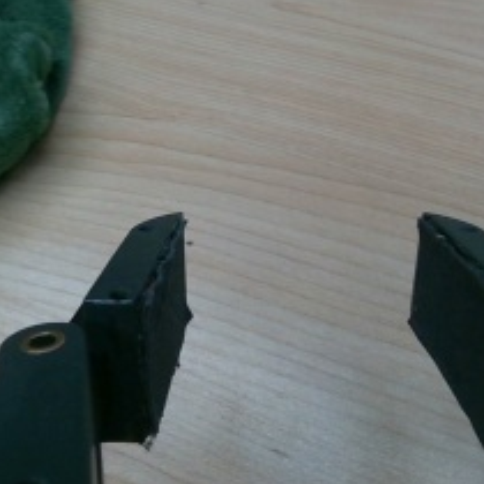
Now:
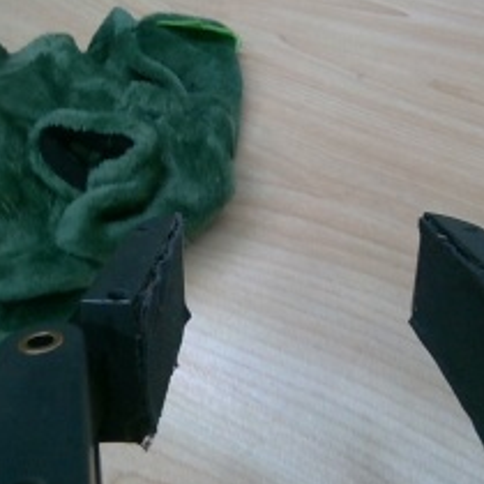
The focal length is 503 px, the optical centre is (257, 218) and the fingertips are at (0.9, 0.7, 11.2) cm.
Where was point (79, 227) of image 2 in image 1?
out of view
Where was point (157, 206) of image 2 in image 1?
out of view
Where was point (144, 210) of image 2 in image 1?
out of view
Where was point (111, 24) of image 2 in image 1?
out of view
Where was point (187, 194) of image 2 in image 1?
out of view
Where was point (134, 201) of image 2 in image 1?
out of view
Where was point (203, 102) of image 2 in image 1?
[15, 30]
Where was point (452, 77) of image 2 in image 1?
out of view
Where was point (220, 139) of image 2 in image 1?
[26, 61]
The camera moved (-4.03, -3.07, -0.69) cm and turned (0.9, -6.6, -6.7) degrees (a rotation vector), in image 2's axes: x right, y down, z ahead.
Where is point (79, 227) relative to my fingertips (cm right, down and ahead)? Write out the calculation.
Same point in image 1: out of view, so can't triangulate
Depth ≈ 17.3 cm
Right of the camera = (x - centre x) × depth / focal length = (79 - 257) × 17.3 / 503 = -6.1 cm
Down from the camera = (y - centre y) × depth / focal length = (227 - 218) × 17.3 / 503 = 0.3 cm
Offset = (right, down, depth) - fingertips = (-6.1, 0.3, 17.3) - (0.9, 0.7, 11.2) = (-7.0, -0.4, 6.1) cm
Would closing now pinch that exact spot? no
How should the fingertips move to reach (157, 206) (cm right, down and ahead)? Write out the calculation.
Same point in image 1: out of view, so can't triangulate
Depth ≈ 18.3 cm
Right of the camera = (x - centre x) × depth / focal length = (157 - 257) × 18.3 / 503 = -3.6 cm
Down from the camera = (y - centre y) × depth / focal length = (206 - 218) × 18.3 / 503 = -0.4 cm
Offset = (right, down, depth) - fingertips = (-3.6, -0.4, 18.3) - (0.9, 0.7, 11.2) = (-4.5, -1.1, 7.1) cm
Would closing now pinch that exact spot? no
